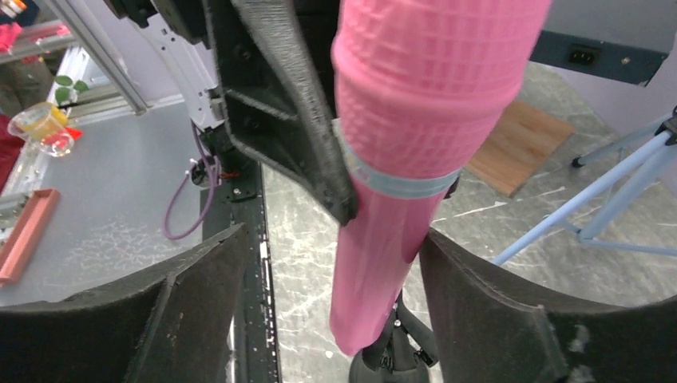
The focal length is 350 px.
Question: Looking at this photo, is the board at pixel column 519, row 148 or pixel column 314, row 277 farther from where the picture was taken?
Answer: board at pixel column 519, row 148

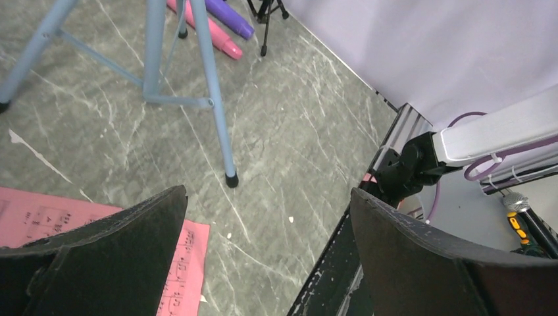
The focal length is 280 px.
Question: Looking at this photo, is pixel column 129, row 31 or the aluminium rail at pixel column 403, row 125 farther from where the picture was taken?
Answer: aluminium rail at pixel column 403, row 125

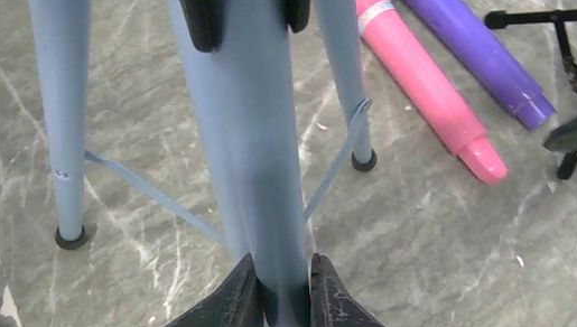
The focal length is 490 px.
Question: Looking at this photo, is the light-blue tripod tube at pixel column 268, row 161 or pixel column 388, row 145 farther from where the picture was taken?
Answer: pixel column 388, row 145

